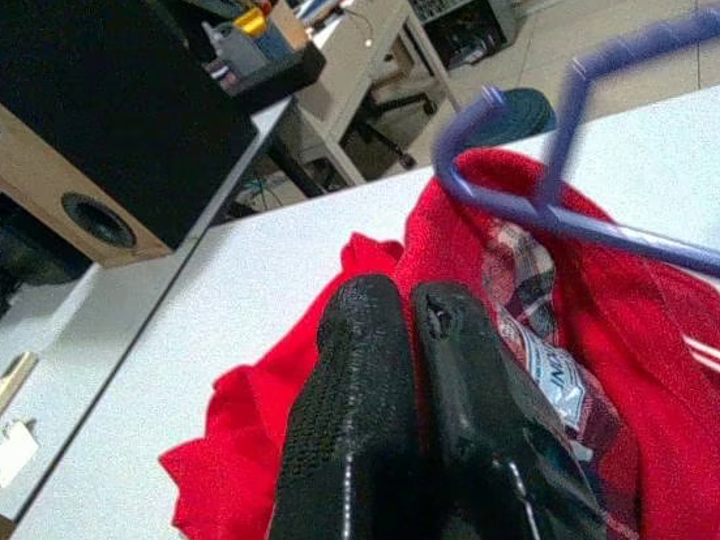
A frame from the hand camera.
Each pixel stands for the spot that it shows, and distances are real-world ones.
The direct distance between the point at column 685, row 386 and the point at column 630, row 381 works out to 13 millimetres.
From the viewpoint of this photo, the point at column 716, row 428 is 136 millimetres away.
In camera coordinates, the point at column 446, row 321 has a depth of 74 millimetres.
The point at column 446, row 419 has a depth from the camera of 61 millimetres.
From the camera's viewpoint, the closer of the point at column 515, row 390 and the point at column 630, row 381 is the point at column 515, row 390.
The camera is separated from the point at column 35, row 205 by 740 millimetres.
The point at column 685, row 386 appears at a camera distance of 143 millimetres.
